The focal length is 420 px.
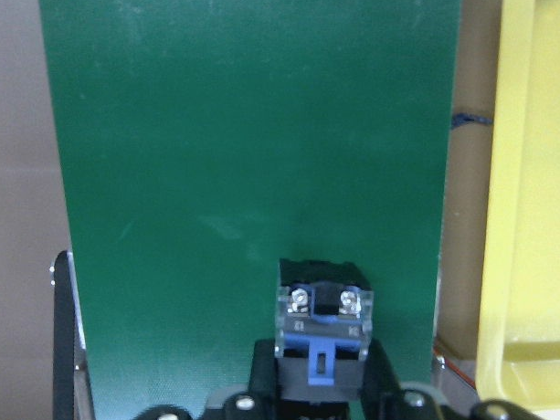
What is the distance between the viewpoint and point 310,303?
133 mm

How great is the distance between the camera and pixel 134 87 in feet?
0.520

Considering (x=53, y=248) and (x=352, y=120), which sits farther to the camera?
(x=53, y=248)

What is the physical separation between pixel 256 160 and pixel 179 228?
4.2 centimetres

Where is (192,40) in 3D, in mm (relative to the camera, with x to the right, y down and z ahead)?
(-32, -62, 154)

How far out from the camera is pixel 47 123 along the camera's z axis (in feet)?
0.770

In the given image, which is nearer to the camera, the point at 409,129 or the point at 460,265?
the point at 409,129

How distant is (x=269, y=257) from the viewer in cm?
17.4

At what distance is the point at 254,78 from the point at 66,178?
83mm

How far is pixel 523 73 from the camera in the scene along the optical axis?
0.636 feet

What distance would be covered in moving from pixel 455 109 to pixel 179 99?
0.149m

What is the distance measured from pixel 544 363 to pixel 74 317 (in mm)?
270

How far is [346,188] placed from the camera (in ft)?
0.548

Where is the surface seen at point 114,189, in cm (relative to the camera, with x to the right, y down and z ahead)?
(-6.5, -0.8, 16.7)

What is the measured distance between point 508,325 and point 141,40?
253 mm

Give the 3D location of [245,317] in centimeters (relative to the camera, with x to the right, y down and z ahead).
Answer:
(-1.5, 4.6, 18.0)

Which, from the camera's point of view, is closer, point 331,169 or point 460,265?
point 331,169

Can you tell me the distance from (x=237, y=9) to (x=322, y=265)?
9.8 cm

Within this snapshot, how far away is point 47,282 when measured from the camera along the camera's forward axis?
0.842 ft

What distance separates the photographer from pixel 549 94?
0.222 m

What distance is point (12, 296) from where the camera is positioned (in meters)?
0.259
